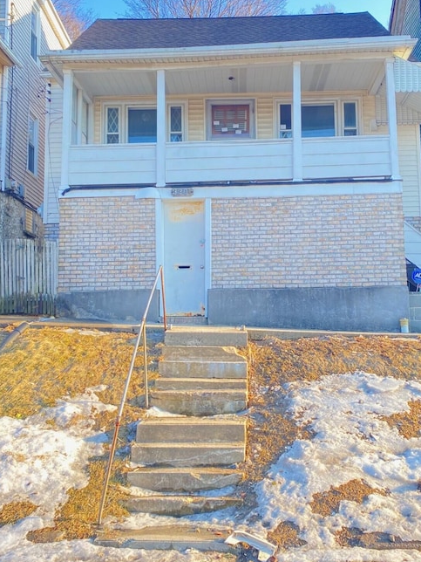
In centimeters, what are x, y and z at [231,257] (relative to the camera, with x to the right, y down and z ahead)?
(38, -43, 1163)

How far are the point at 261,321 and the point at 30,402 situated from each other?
4876mm

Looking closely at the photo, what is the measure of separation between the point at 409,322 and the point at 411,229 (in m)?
2.42

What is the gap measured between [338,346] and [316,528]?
12.1 feet

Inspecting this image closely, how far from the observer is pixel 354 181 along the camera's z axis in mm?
11616

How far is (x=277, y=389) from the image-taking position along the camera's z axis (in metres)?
7.80

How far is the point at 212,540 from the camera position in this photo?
210 inches

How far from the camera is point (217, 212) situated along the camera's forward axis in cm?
1181

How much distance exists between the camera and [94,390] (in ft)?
25.4

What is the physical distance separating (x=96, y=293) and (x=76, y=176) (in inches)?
88.9

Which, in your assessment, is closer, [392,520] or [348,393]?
[392,520]

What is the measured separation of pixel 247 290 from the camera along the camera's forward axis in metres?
11.4

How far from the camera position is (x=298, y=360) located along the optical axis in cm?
840

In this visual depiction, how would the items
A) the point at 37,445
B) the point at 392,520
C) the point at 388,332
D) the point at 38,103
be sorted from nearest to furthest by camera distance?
the point at 392,520 < the point at 37,445 < the point at 388,332 < the point at 38,103

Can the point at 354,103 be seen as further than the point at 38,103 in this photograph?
No

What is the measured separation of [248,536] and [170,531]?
2.30 ft

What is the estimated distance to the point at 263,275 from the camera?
11521 mm

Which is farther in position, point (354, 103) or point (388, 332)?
point (354, 103)

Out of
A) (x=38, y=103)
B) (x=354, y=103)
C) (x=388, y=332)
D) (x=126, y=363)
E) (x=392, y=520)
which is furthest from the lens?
(x=38, y=103)

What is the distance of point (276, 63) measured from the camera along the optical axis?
12037mm

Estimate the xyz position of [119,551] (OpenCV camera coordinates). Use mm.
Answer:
(-715, 2135, 5232)

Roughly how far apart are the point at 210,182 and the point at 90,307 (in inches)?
124

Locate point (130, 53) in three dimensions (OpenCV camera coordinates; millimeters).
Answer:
(-1479, -4193, 11905)
